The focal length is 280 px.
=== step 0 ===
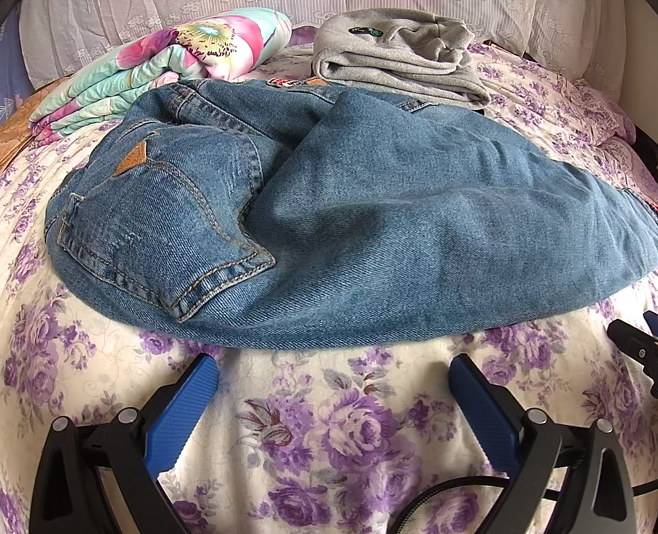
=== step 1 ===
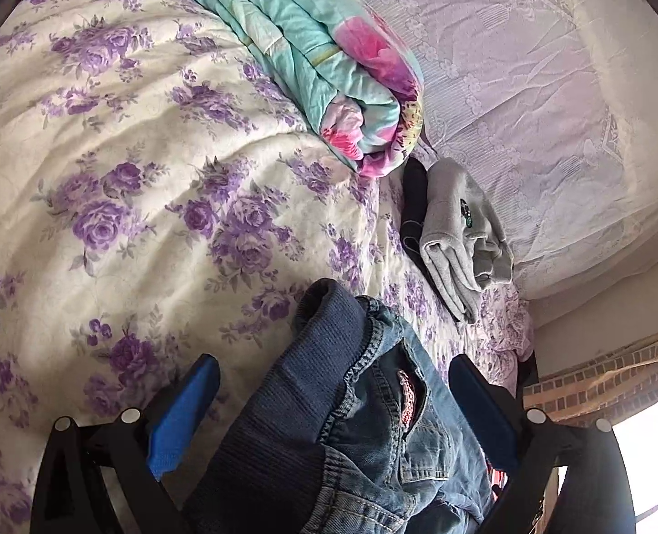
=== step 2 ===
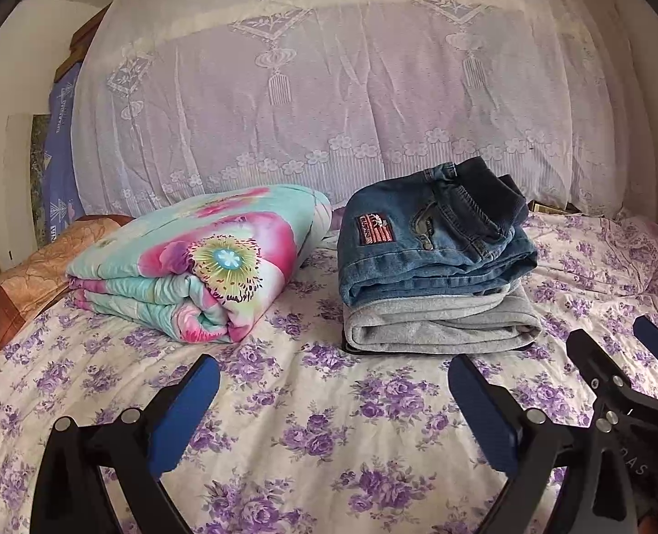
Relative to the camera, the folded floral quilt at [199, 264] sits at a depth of eleven inches.
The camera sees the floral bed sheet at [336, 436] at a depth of eight inches.
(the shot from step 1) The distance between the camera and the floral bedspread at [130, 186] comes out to four inches.
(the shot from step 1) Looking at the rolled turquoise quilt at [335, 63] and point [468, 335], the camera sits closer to the rolled turquoise quilt at [335, 63].
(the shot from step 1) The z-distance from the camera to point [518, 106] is nineteen inches.
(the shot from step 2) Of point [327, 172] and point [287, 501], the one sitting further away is point [327, 172].
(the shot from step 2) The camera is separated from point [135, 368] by ten inches.
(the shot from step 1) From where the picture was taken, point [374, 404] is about five inches away.
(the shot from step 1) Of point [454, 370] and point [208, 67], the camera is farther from point [208, 67].
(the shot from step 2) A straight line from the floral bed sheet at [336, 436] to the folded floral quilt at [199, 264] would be nine inches long.
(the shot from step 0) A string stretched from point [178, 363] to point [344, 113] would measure six inches.
